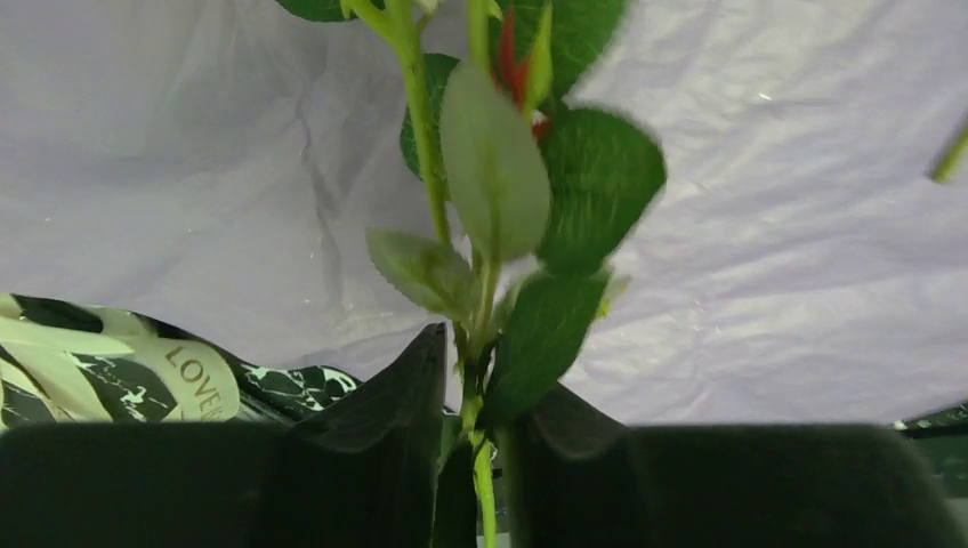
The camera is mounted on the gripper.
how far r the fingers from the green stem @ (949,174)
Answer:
approx. 6.8 in
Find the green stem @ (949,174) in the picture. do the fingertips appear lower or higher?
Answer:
lower
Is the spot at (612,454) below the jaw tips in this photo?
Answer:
yes
